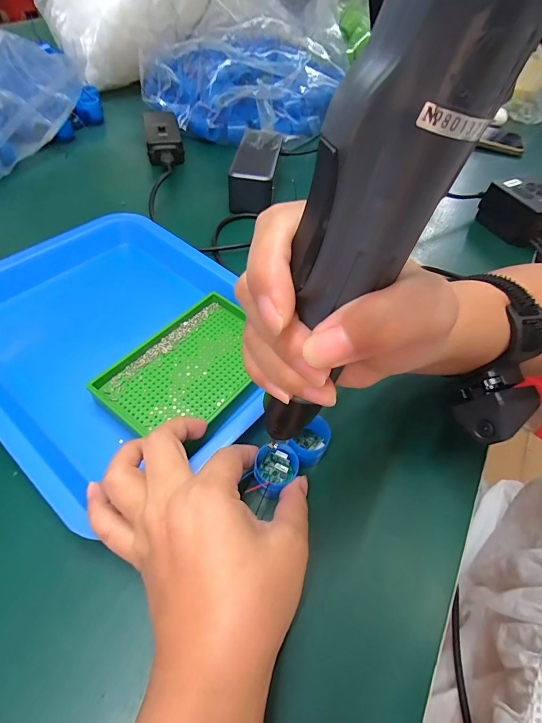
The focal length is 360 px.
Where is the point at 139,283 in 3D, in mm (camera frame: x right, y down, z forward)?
(-140, -83, 389)

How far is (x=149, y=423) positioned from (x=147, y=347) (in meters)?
0.07

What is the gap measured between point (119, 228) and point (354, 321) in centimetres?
35.0

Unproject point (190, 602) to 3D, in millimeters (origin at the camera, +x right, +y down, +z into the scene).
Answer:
(-35, 105, 158)

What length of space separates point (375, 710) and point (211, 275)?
33.8cm

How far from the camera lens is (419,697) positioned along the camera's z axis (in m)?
0.21

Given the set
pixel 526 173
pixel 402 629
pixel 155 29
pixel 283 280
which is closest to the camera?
pixel 283 280

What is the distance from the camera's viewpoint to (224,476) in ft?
0.61

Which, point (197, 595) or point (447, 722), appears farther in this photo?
point (447, 722)

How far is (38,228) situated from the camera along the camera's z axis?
494 millimetres

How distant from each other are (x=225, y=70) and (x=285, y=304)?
59.4 centimetres

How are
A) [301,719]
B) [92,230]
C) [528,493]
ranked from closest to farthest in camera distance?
[301,719]
[528,493]
[92,230]

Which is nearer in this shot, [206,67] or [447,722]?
[447,722]

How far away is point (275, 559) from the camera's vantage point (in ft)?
0.57

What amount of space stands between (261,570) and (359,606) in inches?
4.61

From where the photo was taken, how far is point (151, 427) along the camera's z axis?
0.26 m

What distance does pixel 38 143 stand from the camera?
0.51 m

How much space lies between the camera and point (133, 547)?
19.3 cm

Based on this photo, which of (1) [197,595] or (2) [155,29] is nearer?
(1) [197,595]

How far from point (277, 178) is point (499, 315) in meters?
0.45

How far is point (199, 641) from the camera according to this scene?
0.15 meters

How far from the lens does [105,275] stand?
1.256 feet

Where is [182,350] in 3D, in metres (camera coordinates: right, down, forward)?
(-0.074, -0.009, 0.304)
